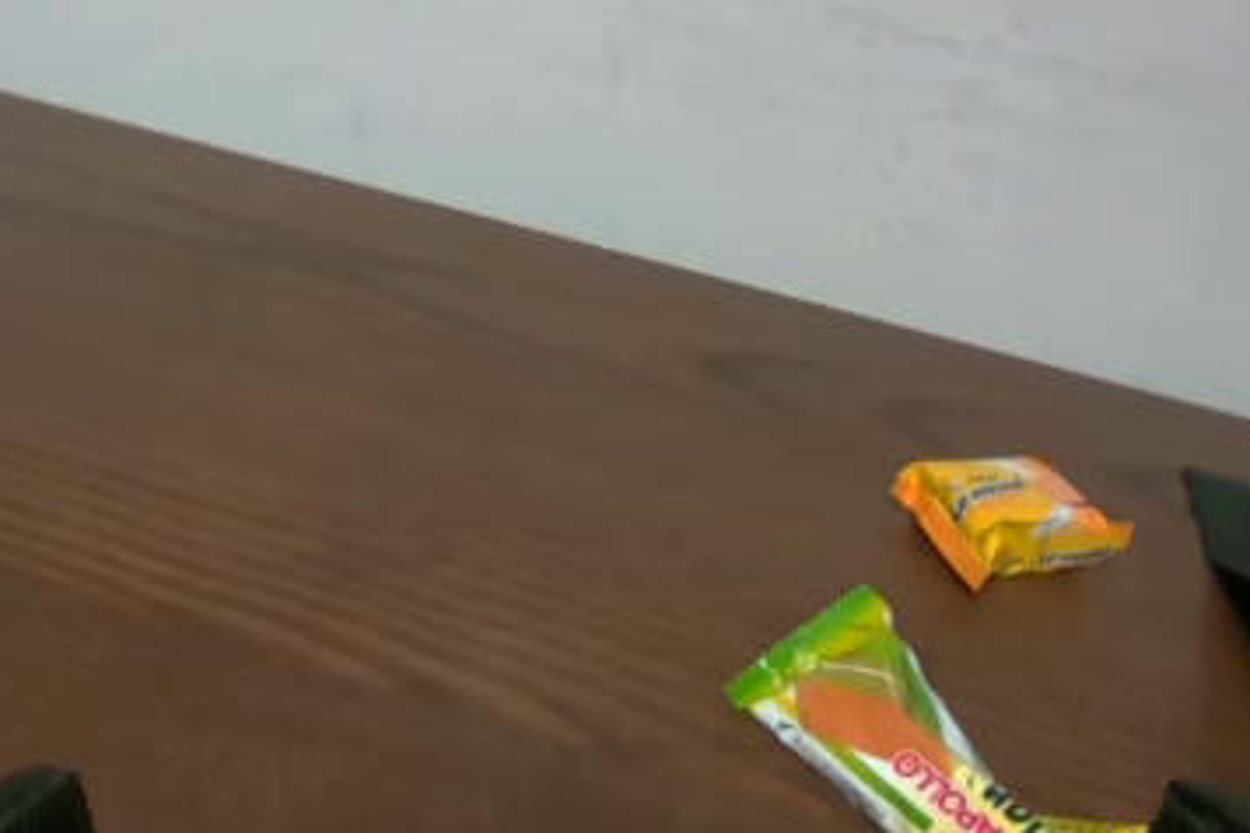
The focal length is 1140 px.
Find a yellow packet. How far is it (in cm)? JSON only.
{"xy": [1010, 523], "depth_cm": 42.2}
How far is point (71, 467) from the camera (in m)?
0.384
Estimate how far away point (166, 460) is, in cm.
39.7
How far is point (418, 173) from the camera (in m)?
0.668
